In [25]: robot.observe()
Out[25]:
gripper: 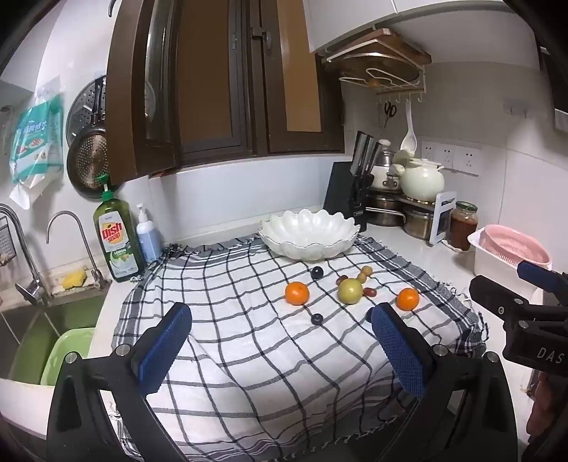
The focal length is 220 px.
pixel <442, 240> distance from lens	0.59m
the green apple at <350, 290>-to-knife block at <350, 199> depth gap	0.27m
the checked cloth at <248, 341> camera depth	0.32m
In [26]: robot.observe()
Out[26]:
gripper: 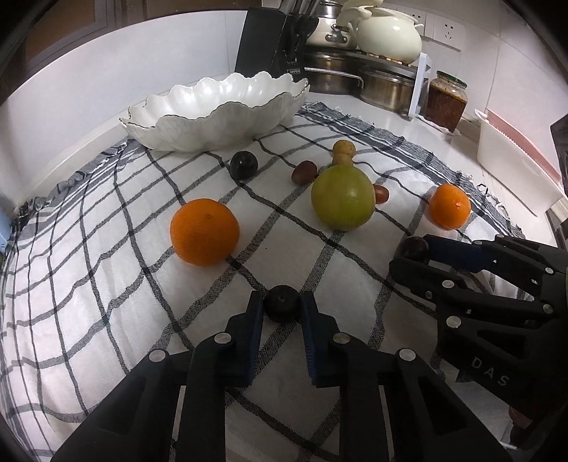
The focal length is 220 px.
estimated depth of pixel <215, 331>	0.12m
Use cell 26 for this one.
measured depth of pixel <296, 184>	0.20m
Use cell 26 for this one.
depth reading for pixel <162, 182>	0.21m
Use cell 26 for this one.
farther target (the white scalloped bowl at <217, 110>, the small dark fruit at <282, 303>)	the white scalloped bowl
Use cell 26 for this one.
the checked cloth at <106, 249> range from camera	0.15m
